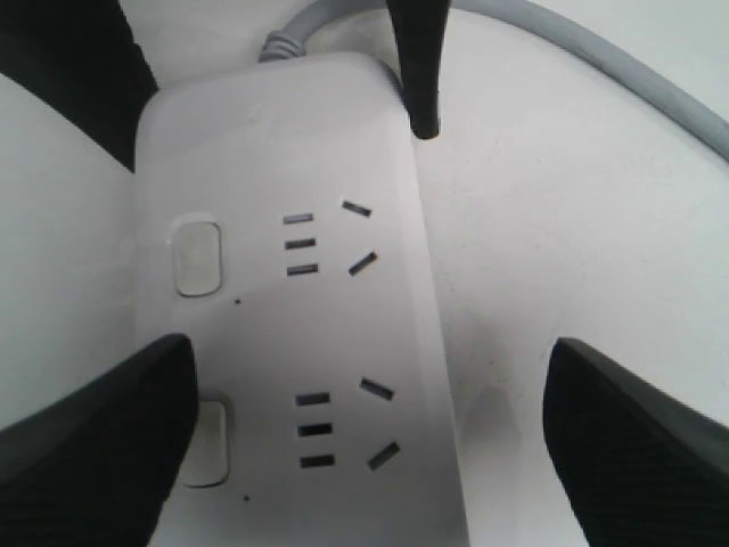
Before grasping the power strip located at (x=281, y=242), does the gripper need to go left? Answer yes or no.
Yes
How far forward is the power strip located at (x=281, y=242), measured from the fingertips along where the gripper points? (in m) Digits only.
0.016
